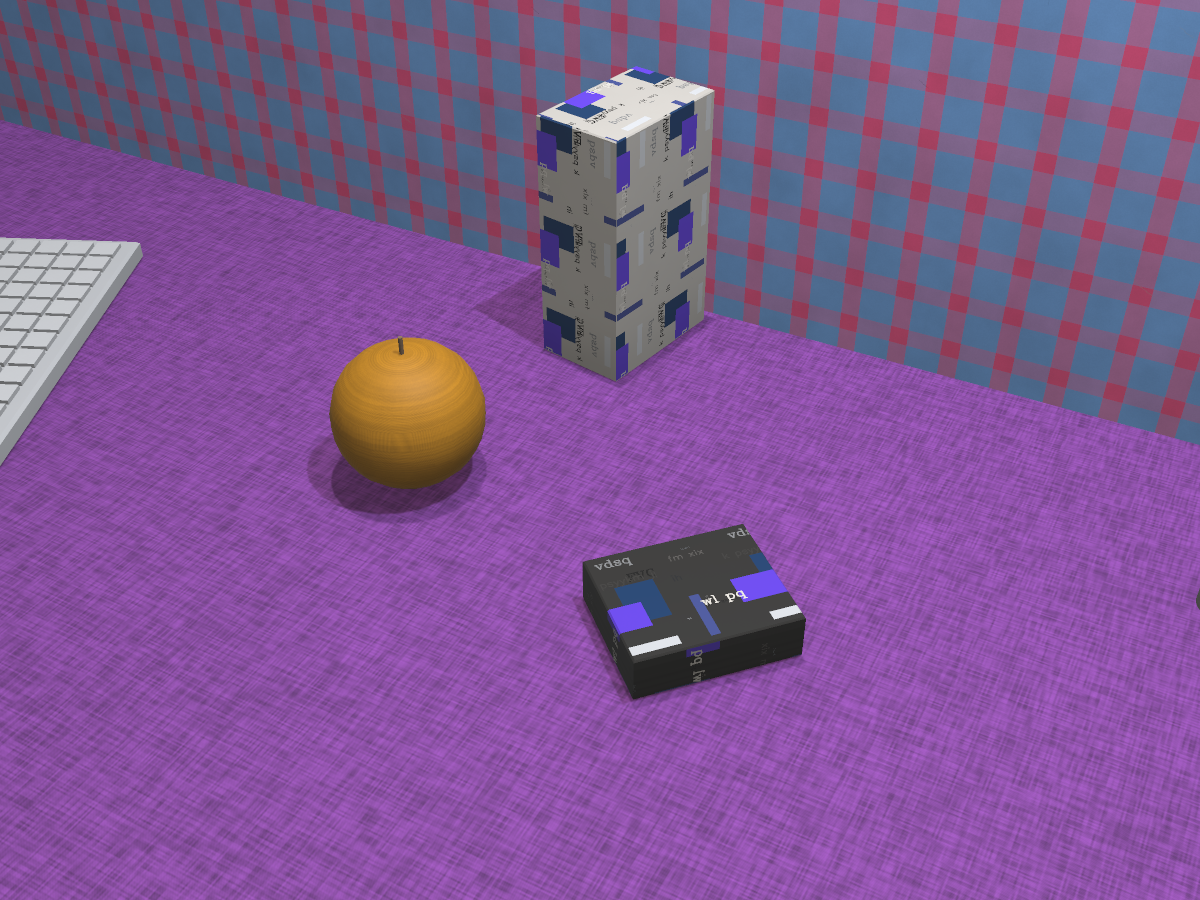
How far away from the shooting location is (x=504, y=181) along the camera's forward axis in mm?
1147

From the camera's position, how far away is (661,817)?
1.919 ft

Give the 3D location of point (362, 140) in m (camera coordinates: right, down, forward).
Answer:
(-0.206, -0.269, 1.198)

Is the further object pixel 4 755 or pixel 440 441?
pixel 440 441

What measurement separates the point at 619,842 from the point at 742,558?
0.532 feet

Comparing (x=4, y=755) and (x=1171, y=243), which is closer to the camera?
(x=4, y=755)

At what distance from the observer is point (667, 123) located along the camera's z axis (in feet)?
2.55

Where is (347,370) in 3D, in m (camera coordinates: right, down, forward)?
(-0.134, -0.042, 0.734)

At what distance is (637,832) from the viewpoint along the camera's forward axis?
0.58 m

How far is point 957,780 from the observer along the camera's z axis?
600 mm

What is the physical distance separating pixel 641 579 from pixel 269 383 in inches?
11.91

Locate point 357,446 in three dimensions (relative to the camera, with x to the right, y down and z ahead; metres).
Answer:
(-0.127, -0.002, 0.721)

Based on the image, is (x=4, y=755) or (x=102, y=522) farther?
(x=102, y=522)

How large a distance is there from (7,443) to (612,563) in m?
0.36

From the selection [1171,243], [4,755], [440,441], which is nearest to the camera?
[4,755]

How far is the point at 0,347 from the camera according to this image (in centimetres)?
84.9

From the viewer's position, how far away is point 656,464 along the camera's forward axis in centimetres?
77.7

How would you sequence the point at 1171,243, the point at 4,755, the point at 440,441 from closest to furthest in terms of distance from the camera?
the point at 4,755, the point at 440,441, the point at 1171,243

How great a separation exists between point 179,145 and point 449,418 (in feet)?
2.39

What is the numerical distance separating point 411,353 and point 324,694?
0.19m

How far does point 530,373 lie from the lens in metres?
0.85

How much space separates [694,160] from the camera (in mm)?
814

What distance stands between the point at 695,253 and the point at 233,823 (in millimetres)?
446
